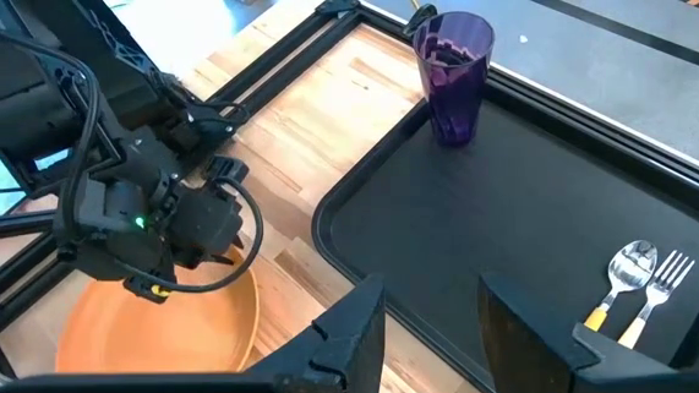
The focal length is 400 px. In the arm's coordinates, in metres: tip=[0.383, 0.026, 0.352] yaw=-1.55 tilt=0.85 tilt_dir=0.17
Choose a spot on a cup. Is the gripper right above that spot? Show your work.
Cup: at (454, 75)
Going straight down, the gripper lands at: (464, 390)
Error right in the picture: about 0.017 m, after correcting for the viewing angle (in raw pixels, the point is left of the landing spot)
Error up in the picture: about 0.316 m
Picture right, in the arm's axes = (cos(yaw), sin(yaw)) = (cos(-1.55), sin(-1.55)) = (0.021, -1.000)
Picture up, in the arm's axes = (-sin(yaw), cos(yaw)) = (1.000, 0.021)
Move = error right * picture right + error up * picture up = 0.017 * (0.021, -1.000) + 0.316 * (1.000, 0.021) = (0.316, -0.010) m
New position = tip + move = (0.383, 0.026) + (0.316, -0.010) = (0.699, 0.016) m
Distance to move = sqrt(0.316^2 + (-0.010)^2) = 0.316 m
Lined up (within 0.02 m)? 0.316 >= 0.02, so no
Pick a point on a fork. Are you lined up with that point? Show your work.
Fork: at (655, 294)
Going straight down, the gripper lands at: (464, 390)
Error right in the picture: about 0.220 m
Error up in the picture: about 0.096 m
Picture right, in the arm's axes = (cos(yaw), sin(yaw)) = (cos(-1.55), sin(-1.55)) = (0.021, -1.000)
Picture up, in the arm's axes = (-sin(yaw), cos(yaw)) = (1.000, 0.021)
Move = error right * picture right + error up * picture up = 0.220 * (0.021, -1.000) + 0.096 * (1.000, 0.021) = (0.101, -0.218) m
New position = tip + move = (0.383, 0.026) + (0.101, -0.218) = (0.484, -0.192) m
Distance to move = sqrt(0.101^2 + (-0.218)^2) = 0.240 m
Lined up (within 0.02 m)? 0.240 >= 0.02, so no
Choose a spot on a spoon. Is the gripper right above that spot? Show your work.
Spoon: at (622, 280)
Going straight down, the gripper lands at: (464, 390)
Error right in the picture: about 0.188 m
Error up in the picture: about 0.114 m
Picture right, in the arm's axes = (cos(yaw), sin(yaw)) = (cos(-1.55), sin(-1.55)) = (0.021, -1.000)
Picture up, in the arm's axes = (-sin(yaw), cos(yaw)) = (1.000, 0.021)
Move = error right * picture right + error up * picture up = 0.188 * (0.021, -1.000) + 0.114 * (1.000, 0.021) = (0.118, -0.186) m
New position = tip + move = (0.383, 0.026) + (0.118, -0.186) = (0.501, -0.160) m
Distance to move = sqrt(0.118^2 + (-0.186)^2) = 0.220 m
Lined up (within 0.02 m)? 0.220 >= 0.02, so no
